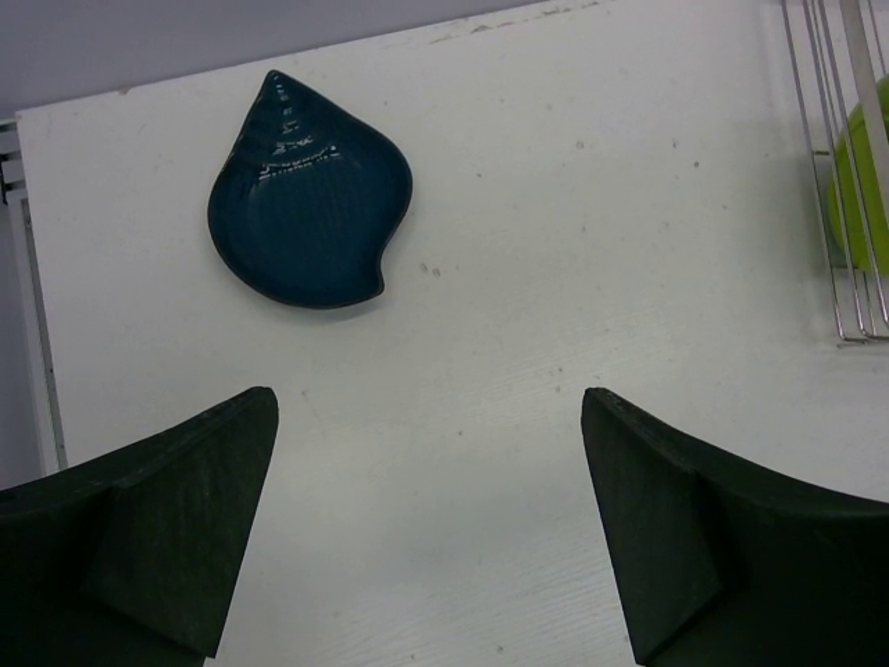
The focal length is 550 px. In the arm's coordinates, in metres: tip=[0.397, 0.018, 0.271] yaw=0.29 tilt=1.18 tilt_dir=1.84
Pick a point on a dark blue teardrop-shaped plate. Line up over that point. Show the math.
Dark blue teardrop-shaped plate: at (309, 209)
Going straight down, the gripper lands at: (421, 468)
Error right in the picture ≈ -0.089 m
Error up in the picture ≈ 0.192 m
Picture right, in the arm's axes = (cos(yaw), sin(yaw)) = (cos(0.29), sin(0.29)) = (0.958, 0.286)
Picture up, in the arm's axes = (-sin(yaw), cos(yaw)) = (-0.286, 0.958)
Move = error right × picture right + error up × picture up = -0.089 × (0.958, 0.286) + 0.192 × (-0.286, 0.958) = (-0.140, 0.158) m
Target = tip + move = (0.397, 0.018) + (-0.140, 0.158) = (0.257, 0.176) m
Distance to move = √((-0.140)² + 0.158²) = 0.211 m
Lined up before the move (within 0.02 m)? 0.211 ≥ 0.02, so no
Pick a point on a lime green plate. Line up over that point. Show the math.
Lime green plate: at (864, 195)
Going straight down, the gripper lands at: (421, 468)
Error right in the picture ≈ 0.335 m
Error up in the picture ≈ 0.196 m
Picture right, in the arm's axes = (cos(yaw), sin(yaw)) = (cos(0.29), sin(0.29)) = (0.958, 0.286)
Picture up, in the arm's axes = (-sin(yaw), cos(yaw)) = (-0.286, 0.958)
Move = error right × picture right + error up × picture up = 0.335 × (0.958, 0.286) + 0.196 × (-0.286, 0.958) = (0.265, 0.284) m
Target = tip + move = (0.397, 0.018) + (0.265, 0.284) = (0.662, 0.302) m
Distance to move = √(0.265² + 0.284²) = 0.388 m
Lined up before the move (within 0.02 m)? 0.388 ≥ 0.02, so no
